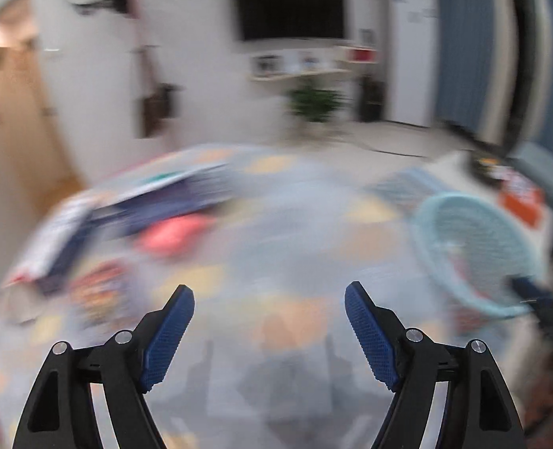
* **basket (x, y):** (476, 255)
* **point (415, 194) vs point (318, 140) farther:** Point (318, 140)
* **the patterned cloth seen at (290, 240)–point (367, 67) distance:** 2.61 m
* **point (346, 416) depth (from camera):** 0.11 m
